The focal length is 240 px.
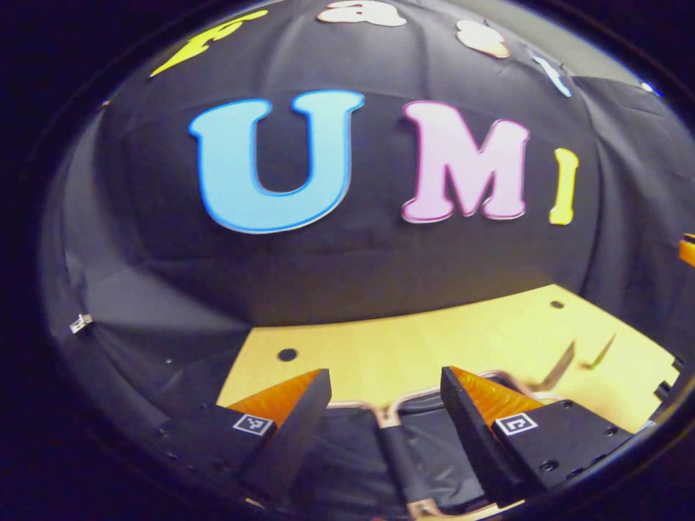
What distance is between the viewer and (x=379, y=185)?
41.8 centimetres

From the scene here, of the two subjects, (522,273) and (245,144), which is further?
(522,273)

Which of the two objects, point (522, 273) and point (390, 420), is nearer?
point (390, 420)

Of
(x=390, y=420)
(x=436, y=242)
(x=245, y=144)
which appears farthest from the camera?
(x=436, y=242)

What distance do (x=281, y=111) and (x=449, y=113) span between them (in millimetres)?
322

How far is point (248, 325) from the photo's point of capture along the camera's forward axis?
597 millimetres

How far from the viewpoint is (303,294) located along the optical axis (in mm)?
547

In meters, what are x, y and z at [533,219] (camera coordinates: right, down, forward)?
(0.495, -0.132, 0.467)

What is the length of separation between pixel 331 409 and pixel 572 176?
2.820 ft

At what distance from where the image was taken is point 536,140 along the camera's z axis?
349 millimetres

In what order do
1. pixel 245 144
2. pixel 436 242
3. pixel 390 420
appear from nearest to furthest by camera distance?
pixel 390 420, pixel 245 144, pixel 436 242

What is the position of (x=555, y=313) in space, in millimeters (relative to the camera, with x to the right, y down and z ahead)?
(625, 187, 476)

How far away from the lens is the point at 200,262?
48.8 cm

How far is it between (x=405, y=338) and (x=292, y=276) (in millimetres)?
313

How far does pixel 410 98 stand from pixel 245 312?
2.246ft

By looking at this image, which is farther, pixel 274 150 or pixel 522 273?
pixel 522 273

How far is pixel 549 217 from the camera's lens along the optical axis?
461 millimetres

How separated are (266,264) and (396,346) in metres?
0.37

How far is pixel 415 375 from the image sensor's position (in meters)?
0.40

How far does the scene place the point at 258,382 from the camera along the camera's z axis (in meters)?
0.40

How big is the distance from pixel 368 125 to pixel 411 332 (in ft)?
1.74

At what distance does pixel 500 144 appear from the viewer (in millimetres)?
363

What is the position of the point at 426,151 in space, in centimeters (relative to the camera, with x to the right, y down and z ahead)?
(14.1, -23.9, 37.9)
